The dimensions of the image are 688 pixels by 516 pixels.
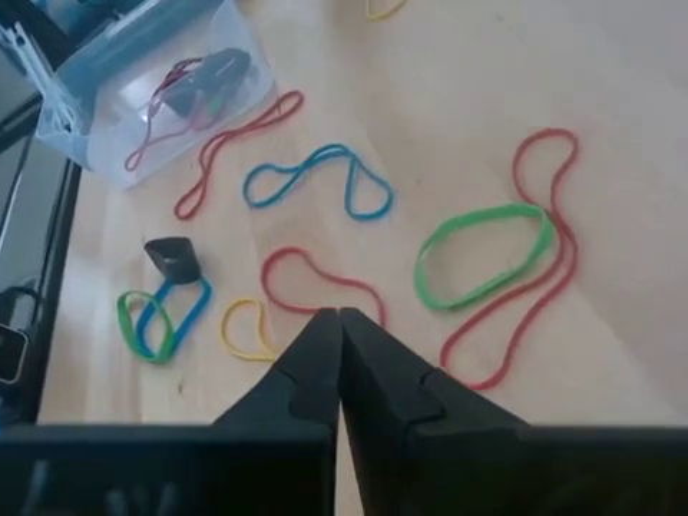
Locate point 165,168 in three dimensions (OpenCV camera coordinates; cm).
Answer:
(-15.9, -8.0, 39.9)

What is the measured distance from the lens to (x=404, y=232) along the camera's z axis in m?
0.256

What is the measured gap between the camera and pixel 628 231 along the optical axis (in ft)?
0.689

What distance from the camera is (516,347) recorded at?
201mm

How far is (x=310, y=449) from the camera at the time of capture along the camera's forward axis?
3.3 cm

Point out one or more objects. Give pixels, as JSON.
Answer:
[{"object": "red band", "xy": [306, 275]}]

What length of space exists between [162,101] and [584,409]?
0.353 meters

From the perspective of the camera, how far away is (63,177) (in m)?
0.476

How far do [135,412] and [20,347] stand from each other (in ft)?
0.415

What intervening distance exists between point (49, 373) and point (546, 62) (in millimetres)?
385

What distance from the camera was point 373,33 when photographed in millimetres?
377

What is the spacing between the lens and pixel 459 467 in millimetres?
51

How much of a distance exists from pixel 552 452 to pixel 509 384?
169mm

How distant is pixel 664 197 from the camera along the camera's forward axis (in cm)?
21.2

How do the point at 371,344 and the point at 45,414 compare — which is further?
the point at 45,414

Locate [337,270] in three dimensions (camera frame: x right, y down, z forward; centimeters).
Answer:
(-0.5, 0.7, 26.0)

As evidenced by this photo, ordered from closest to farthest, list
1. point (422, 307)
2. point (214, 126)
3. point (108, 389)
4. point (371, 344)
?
point (371, 344) < point (422, 307) < point (108, 389) < point (214, 126)

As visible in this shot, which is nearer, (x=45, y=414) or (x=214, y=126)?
(x=45, y=414)
